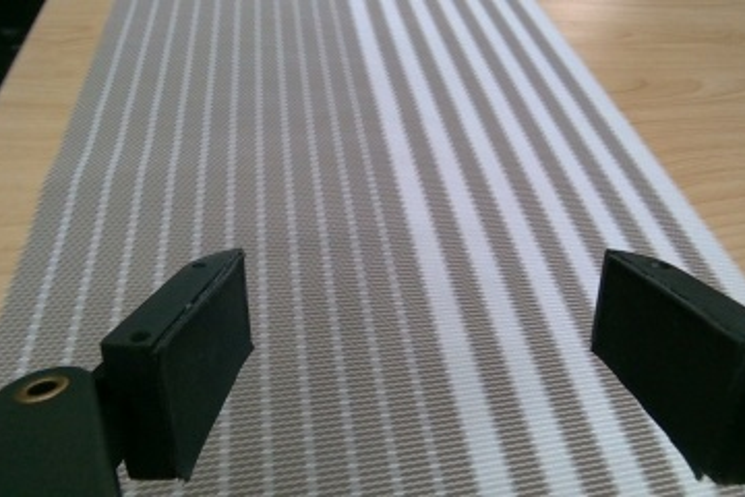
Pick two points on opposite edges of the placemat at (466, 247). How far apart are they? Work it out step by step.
True span ≈ 29.9 cm
Endpoints: (27, 247), (721, 247)
Span in the image = 721 - 27 = 694 px
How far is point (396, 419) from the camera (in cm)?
14.7
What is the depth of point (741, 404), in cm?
6.3
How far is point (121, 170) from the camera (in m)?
0.197
